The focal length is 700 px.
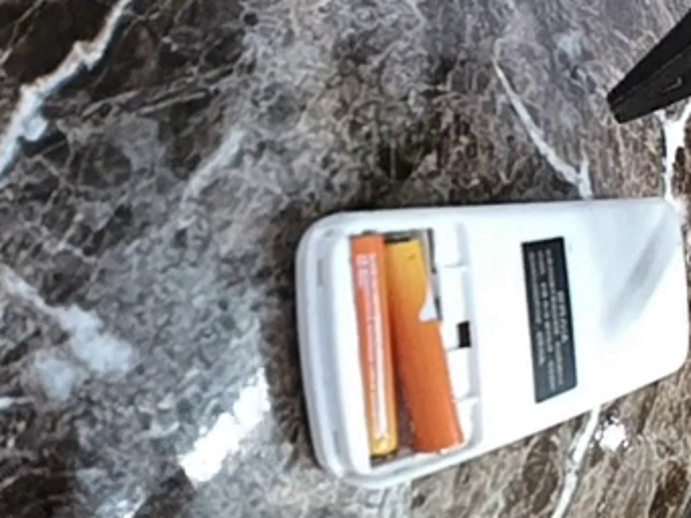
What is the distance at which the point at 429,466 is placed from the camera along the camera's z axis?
137mm

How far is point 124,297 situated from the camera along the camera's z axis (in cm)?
11.9

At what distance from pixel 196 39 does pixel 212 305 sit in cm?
5.2

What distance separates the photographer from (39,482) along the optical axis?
0.352 feet

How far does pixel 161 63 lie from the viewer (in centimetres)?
12.5

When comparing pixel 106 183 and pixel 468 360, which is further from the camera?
pixel 468 360

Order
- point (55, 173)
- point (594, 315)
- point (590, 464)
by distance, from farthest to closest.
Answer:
point (590, 464) > point (594, 315) > point (55, 173)

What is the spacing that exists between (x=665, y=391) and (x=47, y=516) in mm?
200

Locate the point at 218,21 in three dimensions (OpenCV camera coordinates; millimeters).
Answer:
(-25, -47, 132)

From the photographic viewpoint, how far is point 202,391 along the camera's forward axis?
0.415 feet

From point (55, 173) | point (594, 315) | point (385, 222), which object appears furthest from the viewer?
point (594, 315)

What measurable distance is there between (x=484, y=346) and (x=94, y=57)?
3.82 inches

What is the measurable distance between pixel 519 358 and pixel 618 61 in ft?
0.40

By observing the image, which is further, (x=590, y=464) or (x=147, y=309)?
(x=590, y=464)

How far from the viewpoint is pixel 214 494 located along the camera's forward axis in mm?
126

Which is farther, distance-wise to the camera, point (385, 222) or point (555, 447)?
point (555, 447)

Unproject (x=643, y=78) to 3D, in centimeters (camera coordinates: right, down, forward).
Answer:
(7.6, -4.5, 16.3)

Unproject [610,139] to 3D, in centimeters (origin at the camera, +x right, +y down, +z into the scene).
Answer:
(8.5, -3.8, 21.0)

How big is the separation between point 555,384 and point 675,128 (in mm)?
134

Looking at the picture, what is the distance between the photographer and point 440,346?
0.457 ft

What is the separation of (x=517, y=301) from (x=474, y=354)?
16 millimetres

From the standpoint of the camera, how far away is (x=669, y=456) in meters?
0.23

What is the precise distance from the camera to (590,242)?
169 millimetres
